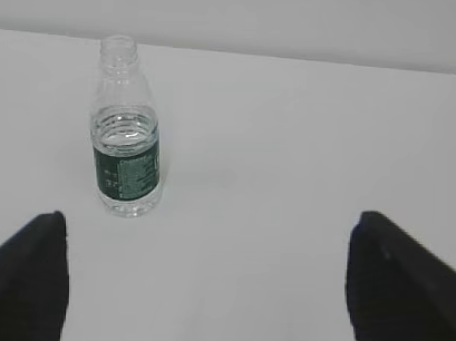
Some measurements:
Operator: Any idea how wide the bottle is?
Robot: 5.8 cm.
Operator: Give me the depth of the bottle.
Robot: 46.2 cm.
